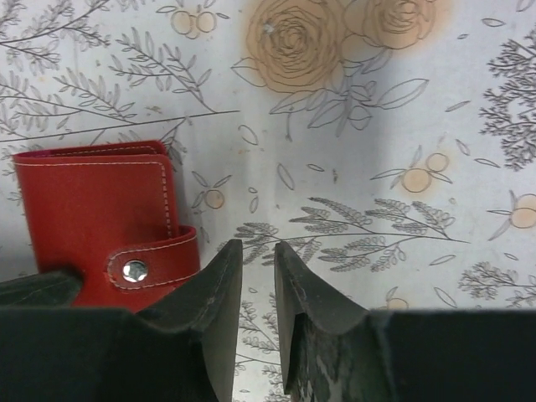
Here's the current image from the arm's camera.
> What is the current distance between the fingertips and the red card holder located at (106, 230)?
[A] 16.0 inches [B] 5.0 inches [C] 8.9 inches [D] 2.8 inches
[D]
